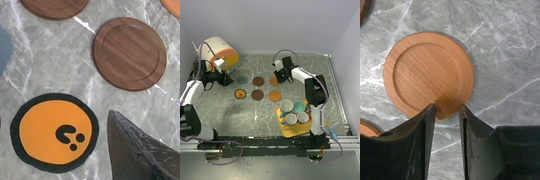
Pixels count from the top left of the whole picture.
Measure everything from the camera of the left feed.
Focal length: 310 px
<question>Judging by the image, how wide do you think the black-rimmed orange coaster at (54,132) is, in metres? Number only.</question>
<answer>0.09</answer>
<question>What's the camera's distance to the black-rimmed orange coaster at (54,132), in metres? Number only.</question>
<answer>0.32</answer>
